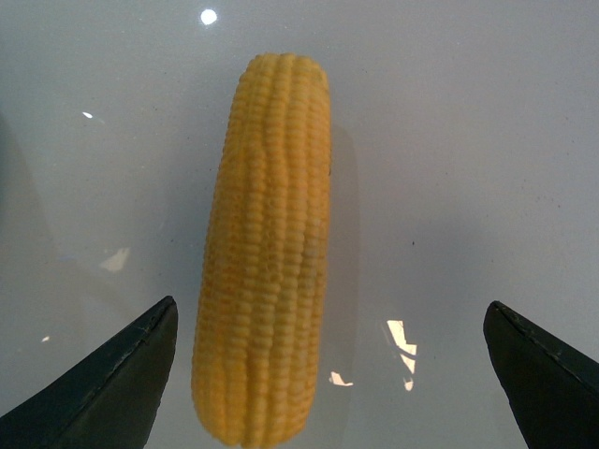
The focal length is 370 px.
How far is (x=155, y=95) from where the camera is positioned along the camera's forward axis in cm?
19.8

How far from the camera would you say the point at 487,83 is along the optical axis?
18.3 cm

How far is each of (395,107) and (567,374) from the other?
14.4 cm

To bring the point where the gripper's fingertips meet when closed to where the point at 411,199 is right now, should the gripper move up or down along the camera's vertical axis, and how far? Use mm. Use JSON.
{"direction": "up", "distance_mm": 37}

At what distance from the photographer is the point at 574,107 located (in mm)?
179

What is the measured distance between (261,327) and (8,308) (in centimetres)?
15.7

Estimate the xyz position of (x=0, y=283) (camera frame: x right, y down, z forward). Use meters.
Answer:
(-0.159, 0.029, 0.196)

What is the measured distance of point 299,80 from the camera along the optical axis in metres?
0.14

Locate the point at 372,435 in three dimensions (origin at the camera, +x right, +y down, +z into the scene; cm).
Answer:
(3.4, 9.7, 17.4)

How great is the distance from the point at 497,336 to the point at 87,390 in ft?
0.31

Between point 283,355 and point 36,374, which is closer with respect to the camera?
point 283,355

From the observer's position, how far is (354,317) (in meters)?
0.18

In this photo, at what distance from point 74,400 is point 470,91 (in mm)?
198

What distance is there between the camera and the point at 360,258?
0.18m

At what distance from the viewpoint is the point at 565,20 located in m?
0.18

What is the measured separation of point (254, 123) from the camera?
135 millimetres

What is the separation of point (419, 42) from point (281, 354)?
0.16 meters

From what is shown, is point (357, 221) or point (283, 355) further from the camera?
point (357, 221)

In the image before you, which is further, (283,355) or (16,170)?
(16,170)

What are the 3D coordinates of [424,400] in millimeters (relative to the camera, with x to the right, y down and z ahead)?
(58, 80, 173)

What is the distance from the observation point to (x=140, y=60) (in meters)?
0.20

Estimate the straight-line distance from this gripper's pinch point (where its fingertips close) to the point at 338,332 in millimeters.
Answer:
84

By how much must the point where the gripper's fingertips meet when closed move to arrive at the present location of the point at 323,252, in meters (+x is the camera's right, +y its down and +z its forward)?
(0.001, -0.014, 0.035)

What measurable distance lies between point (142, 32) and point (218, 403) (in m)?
0.19

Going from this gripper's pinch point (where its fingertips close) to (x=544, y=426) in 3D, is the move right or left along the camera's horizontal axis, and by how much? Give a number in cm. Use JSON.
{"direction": "right", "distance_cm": 4.5}
